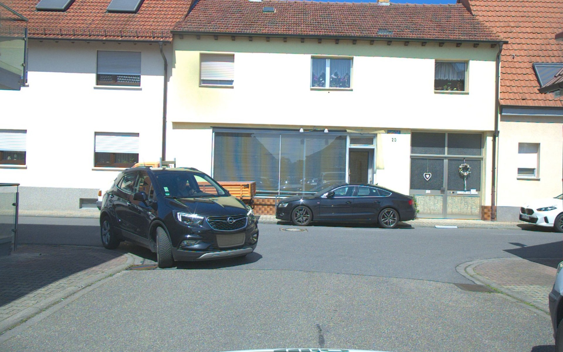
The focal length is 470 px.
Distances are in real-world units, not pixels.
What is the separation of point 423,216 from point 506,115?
4.82 metres

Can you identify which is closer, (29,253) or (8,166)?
(29,253)

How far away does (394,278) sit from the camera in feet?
24.7

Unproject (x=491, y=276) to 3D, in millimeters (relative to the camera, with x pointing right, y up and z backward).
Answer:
(3469, -1667, -8002)

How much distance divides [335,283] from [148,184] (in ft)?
14.5

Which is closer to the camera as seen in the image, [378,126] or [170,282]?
[170,282]

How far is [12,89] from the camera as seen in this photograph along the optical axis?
8220 millimetres

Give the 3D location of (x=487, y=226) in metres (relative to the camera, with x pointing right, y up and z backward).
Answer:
(7.09, -1.77, -16.66)

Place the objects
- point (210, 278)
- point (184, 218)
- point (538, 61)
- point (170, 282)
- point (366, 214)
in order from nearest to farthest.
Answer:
1. point (170, 282)
2. point (210, 278)
3. point (184, 218)
4. point (366, 214)
5. point (538, 61)

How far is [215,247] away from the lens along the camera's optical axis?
763 centimetres

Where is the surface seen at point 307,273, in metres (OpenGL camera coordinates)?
(0.34, -1.51, -7.48)

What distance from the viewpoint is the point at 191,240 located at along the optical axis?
7.65 m

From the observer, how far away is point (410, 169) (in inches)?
717

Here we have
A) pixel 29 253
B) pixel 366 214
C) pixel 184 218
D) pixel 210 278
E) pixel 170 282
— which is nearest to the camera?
pixel 170 282

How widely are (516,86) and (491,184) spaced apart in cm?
375

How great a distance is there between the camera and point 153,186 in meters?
8.71

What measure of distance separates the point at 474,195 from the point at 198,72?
11554 millimetres

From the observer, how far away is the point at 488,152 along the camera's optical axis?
18164 mm

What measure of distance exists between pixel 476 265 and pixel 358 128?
31.5 feet

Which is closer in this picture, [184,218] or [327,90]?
[184,218]

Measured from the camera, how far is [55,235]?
1179 centimetres

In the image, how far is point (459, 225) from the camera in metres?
16.7

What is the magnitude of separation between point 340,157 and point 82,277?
12682 mm
